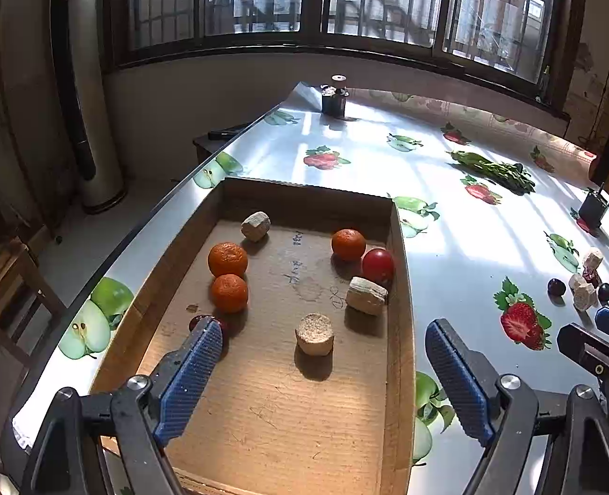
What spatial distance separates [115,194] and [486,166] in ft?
6.554

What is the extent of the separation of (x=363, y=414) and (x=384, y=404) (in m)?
0.018

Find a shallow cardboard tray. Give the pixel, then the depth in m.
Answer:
(401, 301), 0.222 m

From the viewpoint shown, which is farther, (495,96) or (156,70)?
(156,70)

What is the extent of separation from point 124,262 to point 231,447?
19.6 centimetres

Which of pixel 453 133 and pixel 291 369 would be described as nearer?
pixel 291 369

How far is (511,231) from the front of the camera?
337 millimetres

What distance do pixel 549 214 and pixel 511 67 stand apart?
1185mm

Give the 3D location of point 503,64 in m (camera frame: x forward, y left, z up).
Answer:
(0.970, -0.974, 0.909)

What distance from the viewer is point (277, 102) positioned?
129.7 cm

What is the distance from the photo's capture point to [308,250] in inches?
11.62

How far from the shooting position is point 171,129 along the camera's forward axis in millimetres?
1503

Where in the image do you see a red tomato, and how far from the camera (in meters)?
[377,266], 0.255 meters

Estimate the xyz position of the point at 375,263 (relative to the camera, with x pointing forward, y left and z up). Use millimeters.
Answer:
(256, -63, -15)

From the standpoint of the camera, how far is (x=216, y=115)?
4.597ft

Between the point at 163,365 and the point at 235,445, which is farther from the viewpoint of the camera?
the point at 235,445

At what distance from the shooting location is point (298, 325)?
23.1 centimetres

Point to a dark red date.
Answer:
[224,327]

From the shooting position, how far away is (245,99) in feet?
4.312

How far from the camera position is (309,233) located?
1.033 ft
